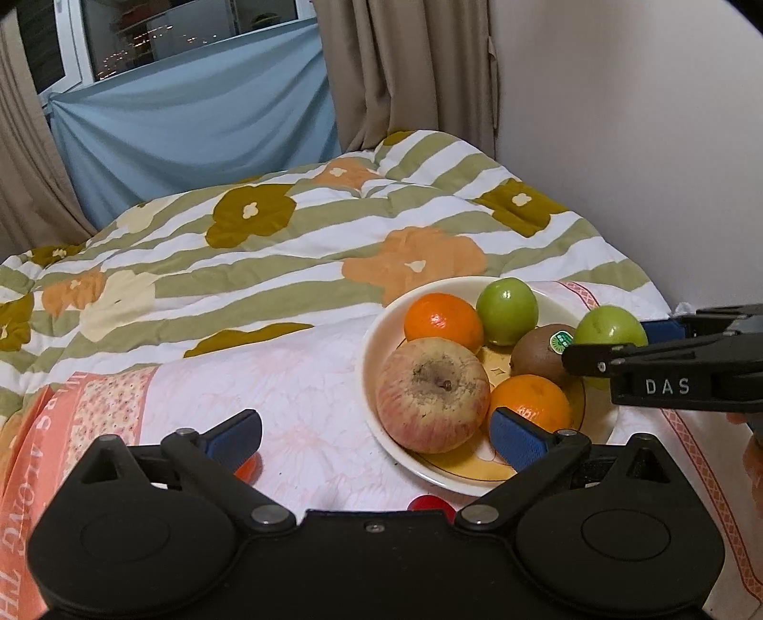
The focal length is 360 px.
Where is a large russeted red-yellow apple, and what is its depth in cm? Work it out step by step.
Position in the image: (433, 388)
Edge pixels: (433, 337), (433, 453)
Span in pixels = 453 - 337 = 116 px
Actual span: about 7.0 cm
Distance = focal length * actual span / span in pixels = 360 * 7.0 / 116 = 21.7 cm
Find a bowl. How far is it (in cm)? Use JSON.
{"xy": [472, 468], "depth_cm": 21.9}
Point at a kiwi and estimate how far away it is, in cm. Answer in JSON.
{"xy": [533, 356], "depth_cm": 24.1}
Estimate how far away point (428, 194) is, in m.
0.80
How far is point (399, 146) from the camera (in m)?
1.03
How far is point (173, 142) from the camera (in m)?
1.09
